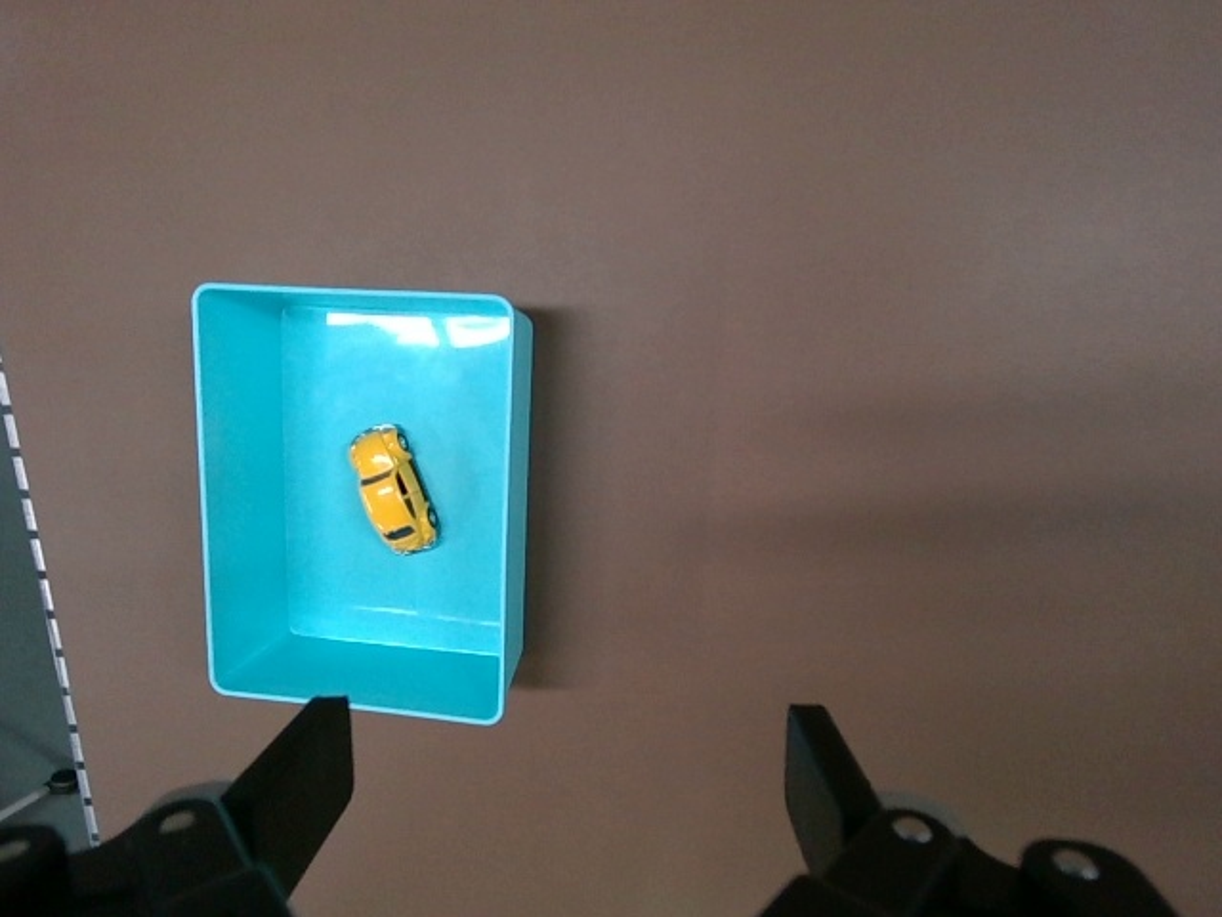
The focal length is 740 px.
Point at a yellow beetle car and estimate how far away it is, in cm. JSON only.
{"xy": [396, 505], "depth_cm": 61.3}
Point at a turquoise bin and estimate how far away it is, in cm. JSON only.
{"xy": [316, 610], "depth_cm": 67.8}
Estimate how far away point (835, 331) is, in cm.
58.7
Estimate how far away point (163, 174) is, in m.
0.628
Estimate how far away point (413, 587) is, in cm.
66.3
